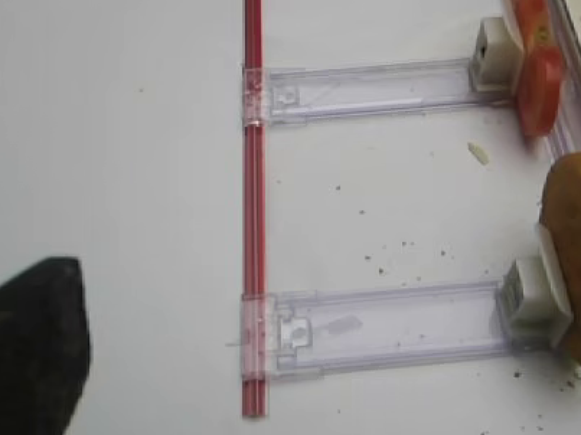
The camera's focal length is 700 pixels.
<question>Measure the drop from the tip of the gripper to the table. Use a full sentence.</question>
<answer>To bring its tips level with the table, the hand must descend 21.2cm.</answer>
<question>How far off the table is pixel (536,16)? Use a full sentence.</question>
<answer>Measured up from the table, pixel (536,16) is at 5.6cm.</answer>
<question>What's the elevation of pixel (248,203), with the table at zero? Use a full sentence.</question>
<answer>Relative to the table, the height of pixel (248,203) is 0.0cm.</answer>
